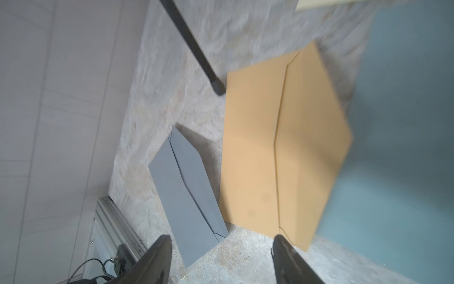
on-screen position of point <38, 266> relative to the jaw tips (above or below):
below
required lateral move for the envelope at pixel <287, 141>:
right
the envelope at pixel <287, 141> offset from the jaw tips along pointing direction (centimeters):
12.0
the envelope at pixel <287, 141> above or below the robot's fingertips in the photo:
above
